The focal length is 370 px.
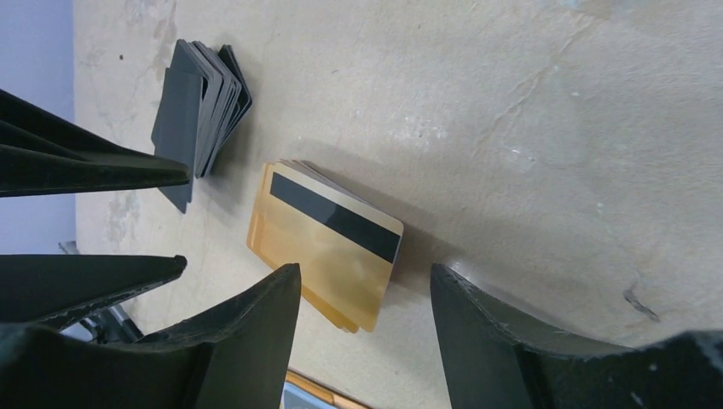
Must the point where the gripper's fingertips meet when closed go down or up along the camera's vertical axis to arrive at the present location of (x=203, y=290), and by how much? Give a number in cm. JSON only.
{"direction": "down", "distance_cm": 4.4}

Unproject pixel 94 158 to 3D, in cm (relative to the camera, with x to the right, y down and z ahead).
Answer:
(-10.1, -1.9, 13.5)

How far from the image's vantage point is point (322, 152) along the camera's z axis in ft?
0.71

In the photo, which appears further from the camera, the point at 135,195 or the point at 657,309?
the point at 135,195

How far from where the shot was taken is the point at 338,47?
20.1 centimetres

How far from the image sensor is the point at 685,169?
115 millimetres

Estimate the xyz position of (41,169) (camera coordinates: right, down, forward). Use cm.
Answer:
(-10.1, -1.3, 11.3)

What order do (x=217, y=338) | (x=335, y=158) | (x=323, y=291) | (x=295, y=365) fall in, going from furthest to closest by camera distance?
(x=295, y=365) > (x=335, y=158) > (x=323, y=291) > (x=217, y=338)

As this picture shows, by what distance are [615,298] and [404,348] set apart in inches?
3.94

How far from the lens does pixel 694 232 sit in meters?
0.12

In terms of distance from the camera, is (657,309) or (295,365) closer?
(657,309)

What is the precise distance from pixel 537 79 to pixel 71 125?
182 mm

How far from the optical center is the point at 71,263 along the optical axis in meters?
0.15

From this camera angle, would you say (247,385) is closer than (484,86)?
Yes

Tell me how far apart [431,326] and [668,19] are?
0.483ft

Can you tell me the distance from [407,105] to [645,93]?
0.304ft

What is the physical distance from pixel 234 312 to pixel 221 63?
224 millimetres

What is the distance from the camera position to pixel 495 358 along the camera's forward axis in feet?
0.23

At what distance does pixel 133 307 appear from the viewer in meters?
0.44

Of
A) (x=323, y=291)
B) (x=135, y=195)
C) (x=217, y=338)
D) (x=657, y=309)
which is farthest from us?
(x=135, y=195)

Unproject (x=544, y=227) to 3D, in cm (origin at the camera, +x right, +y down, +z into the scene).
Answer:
(6.8, 0.7, 14.3)

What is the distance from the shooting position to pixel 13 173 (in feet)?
0.35

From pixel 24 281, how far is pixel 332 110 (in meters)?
0.15

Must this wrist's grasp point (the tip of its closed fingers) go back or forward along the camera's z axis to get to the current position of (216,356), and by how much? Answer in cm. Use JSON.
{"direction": "back", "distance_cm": 8.3}

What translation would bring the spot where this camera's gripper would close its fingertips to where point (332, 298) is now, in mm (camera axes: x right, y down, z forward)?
(-15, 16, 29)

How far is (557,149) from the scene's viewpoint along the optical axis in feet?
0.45

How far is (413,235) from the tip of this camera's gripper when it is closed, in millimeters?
43
